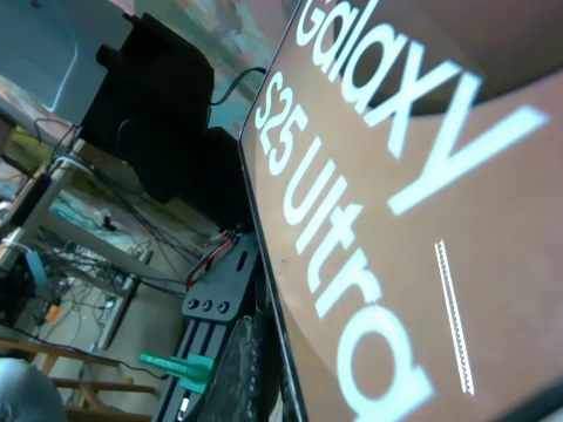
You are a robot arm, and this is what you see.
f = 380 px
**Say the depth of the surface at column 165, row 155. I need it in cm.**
Approx. 24 cm

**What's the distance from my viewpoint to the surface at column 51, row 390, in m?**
Approx. 0.90 m

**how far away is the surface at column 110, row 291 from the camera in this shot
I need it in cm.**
Approx. 233 cm

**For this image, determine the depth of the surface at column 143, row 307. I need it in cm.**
Approx. 209 cm

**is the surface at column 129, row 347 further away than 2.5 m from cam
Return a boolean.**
False

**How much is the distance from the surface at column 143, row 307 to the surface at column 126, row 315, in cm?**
Approx. 20 cm

